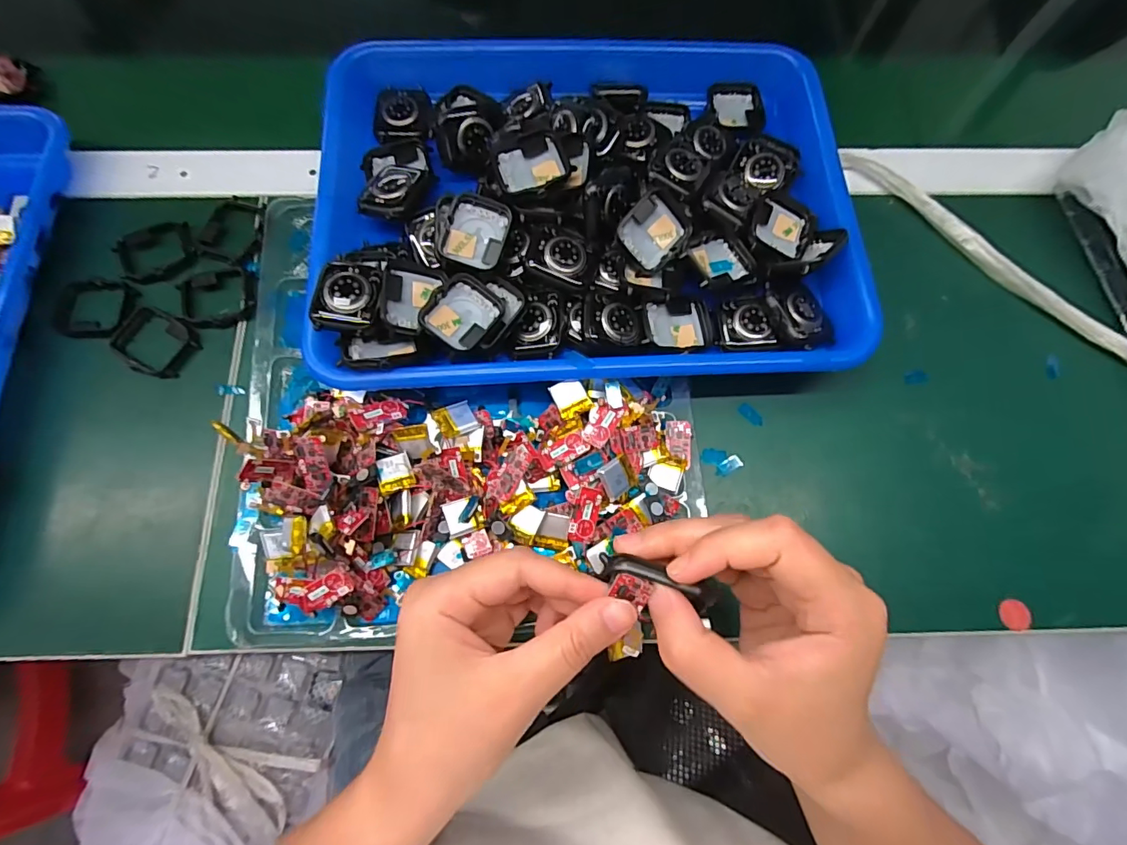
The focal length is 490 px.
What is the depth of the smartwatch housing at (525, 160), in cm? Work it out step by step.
Edge pixels: (492, 175), (567, 156)
Real size ≈ 4.5 cm
Size in the image = √((567 - 492)² + (175 - 156)²) = 77 px
Depth = focal length × real size / size in the image = 490 × 4.5 / 77 = 28.6 cm
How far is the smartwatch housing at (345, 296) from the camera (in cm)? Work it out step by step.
Edge pixels: (313, 296), (379, 296)
Real size ≈ 3.7 cm
Size in the image = 379 - 313 = 66 px
Depth = focal length × real size / size in the image = 490 × 3.7 / 66 = 27.5 cm
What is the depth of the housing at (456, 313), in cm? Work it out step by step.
Edge pixels: (483, 284), (436, 338)
Real size ≈ 4.0 cm
Size in the image = √((483 - 436)² + (338 - 284)²) = 72 px
Depth = focal length × real size / size in the image = 490 × 4.0 / 72 = 27.2 cm
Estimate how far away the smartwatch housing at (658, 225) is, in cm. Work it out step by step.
Edge pixels: (679, 202), (630, 258)
Real size ≈ 4.4 cm
Size in the image = √((679 - 630)² + (258 - 202)²) = 74 px
Depth = focal length × real size / size in the image = 490 × 4.4 / 74 = 29.1 cm
